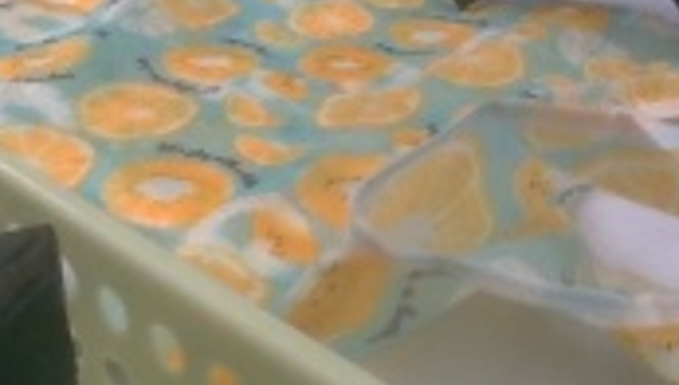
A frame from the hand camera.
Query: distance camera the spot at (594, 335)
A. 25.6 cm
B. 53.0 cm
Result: A.
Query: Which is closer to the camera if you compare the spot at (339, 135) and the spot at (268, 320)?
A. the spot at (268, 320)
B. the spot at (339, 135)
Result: A.
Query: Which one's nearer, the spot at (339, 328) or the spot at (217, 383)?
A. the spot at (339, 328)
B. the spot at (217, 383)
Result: B.
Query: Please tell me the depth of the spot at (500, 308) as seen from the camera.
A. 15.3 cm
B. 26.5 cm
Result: B.
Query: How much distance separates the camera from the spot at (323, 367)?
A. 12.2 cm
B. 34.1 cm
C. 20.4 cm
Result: A.
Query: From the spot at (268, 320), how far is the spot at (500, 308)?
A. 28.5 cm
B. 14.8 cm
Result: B.
